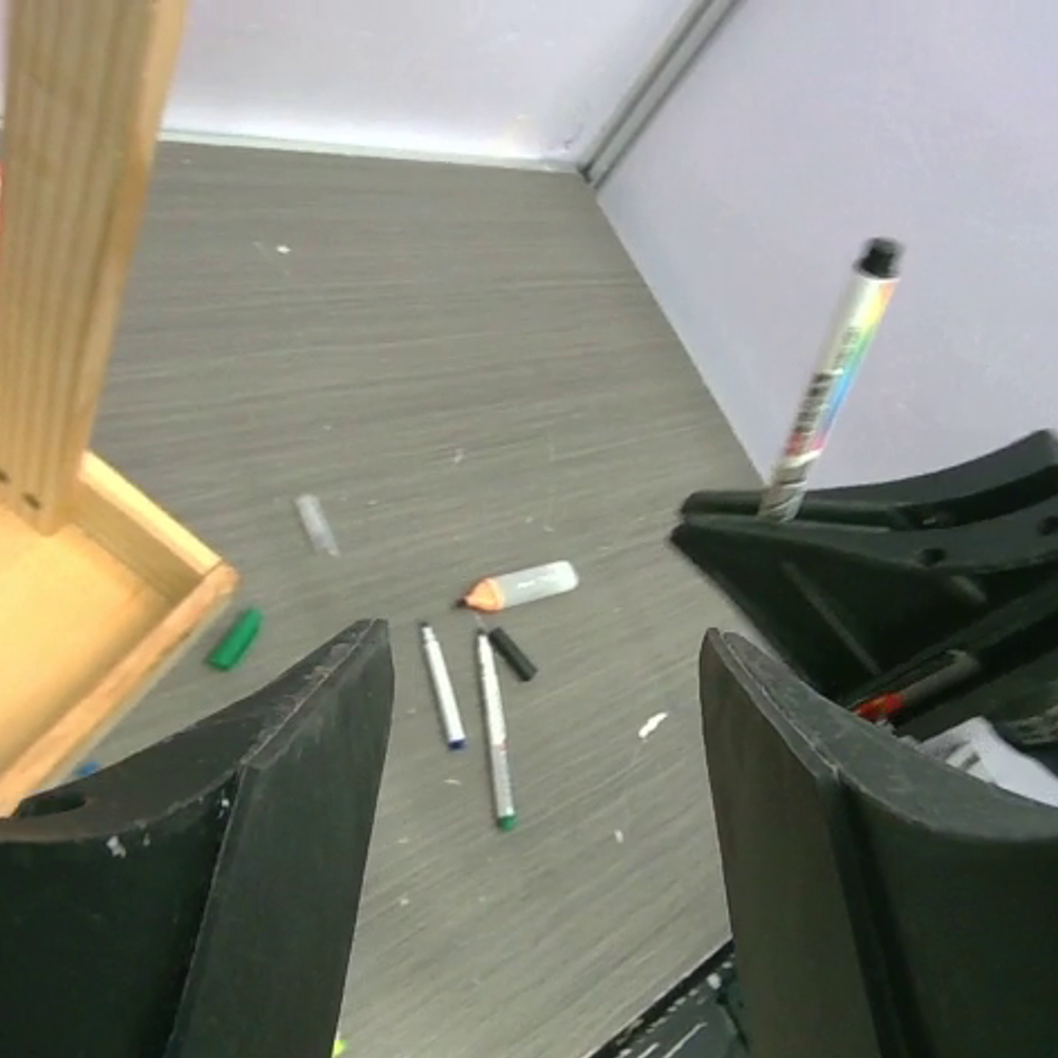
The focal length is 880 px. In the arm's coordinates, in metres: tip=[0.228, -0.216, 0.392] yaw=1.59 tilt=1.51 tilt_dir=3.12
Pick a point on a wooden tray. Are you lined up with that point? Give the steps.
Wooden tray: pixel (21, 592)
Where the gripper would land if lowered straight down: (135, 968)
Gap right in the picture ≈ -0.103 m
Gap up in the picture ≈ 0.169 m
Picture right, in the arm's axes = (cos(yaw), sin(yaw)) = (cos(1.59), sin(1.59)) = (-0.019, 1.000)
Picture up, in the arm's axes = (-sin(yaw), cos(yaw)) = (-1.000, -0.019)
Move = gap right × picture right + gap up × picture up = -0.103 × (-0.019, 1.000) + 0.169 × (-1.000, -0.019) = (-0.167, -0.106) m
New position = tip + move = (0.228, -0.216) + (-0.167, -0.106) = (0.061, -0.322) m
Length of the move = √((-0.167)² + (-0.106)²) = 0.198 m
Lined up (within 0.02 m)? 0.198 ≥ 0.02, so no
